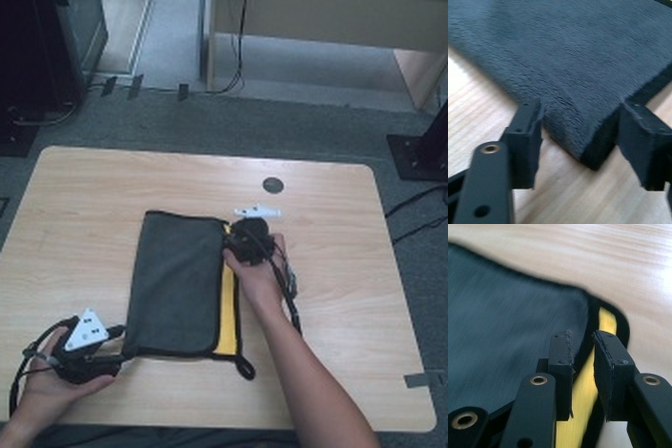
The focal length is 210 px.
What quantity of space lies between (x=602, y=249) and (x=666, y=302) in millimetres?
85

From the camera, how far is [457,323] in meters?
0.183

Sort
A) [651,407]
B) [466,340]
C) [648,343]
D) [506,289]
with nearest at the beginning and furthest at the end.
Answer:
1. [651,407]
2. [648,343]
3. [466,340]
4. [506,289]

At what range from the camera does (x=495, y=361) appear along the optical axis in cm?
15.9

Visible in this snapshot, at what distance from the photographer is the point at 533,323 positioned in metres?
0.172

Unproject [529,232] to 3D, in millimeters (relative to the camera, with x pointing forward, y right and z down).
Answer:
(236, -35, -119)

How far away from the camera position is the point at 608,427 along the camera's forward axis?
0.125 meters

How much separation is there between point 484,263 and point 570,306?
0.110m

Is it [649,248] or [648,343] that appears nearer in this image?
[648,343]

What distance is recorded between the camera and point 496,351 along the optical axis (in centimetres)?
16.3

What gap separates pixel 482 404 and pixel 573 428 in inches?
2.54

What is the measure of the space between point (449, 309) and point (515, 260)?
8.0cm

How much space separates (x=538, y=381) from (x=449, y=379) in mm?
115

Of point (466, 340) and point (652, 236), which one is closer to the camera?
point (466, 340)

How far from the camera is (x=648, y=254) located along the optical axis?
194 millimetres

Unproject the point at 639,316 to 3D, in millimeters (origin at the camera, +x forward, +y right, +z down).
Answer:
(161, 62, -16)

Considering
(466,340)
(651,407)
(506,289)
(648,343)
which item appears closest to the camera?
(651,407)

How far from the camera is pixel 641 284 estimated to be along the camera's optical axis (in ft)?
0.580

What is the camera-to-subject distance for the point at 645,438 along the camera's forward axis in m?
0.061

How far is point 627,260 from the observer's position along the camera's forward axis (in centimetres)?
19.3

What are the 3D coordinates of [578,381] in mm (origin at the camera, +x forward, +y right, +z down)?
(135, 12, 30)
